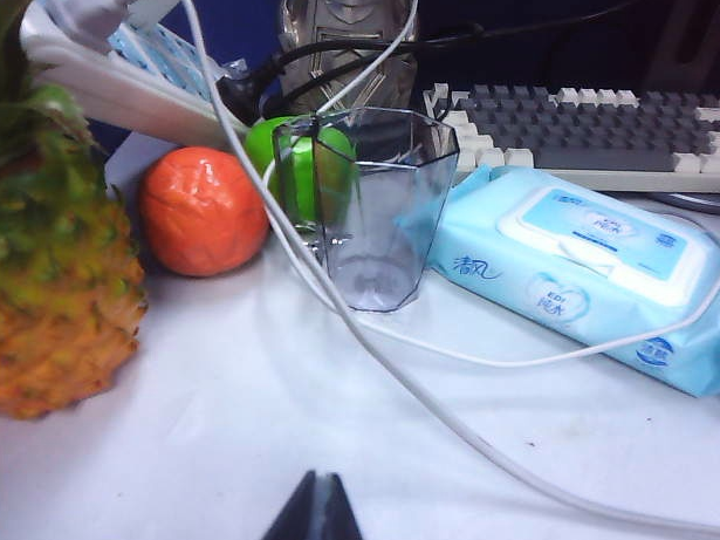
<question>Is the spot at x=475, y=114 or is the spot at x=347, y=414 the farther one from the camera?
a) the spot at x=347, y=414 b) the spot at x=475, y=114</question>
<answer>b) the spot at x=475, y=114</answer>
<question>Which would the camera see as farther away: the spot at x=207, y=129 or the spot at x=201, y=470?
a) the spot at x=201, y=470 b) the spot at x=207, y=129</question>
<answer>b) the spot at x=207, y=129</answer>
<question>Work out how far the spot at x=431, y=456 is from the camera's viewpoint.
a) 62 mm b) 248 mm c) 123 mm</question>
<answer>b) 248 mm</answer>
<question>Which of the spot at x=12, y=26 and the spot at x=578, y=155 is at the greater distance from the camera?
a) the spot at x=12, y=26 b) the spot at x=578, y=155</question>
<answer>b) the spot at x=578, y=155</answer>
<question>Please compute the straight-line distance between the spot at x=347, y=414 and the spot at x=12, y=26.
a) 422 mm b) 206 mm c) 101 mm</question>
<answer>b) 206 mm</answer>
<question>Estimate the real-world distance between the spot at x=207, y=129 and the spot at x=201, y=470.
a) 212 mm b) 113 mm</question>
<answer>a) 212 mm</answer>
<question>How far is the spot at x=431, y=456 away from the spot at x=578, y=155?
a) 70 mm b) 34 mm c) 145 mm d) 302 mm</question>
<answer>d) 302 mm</answer>
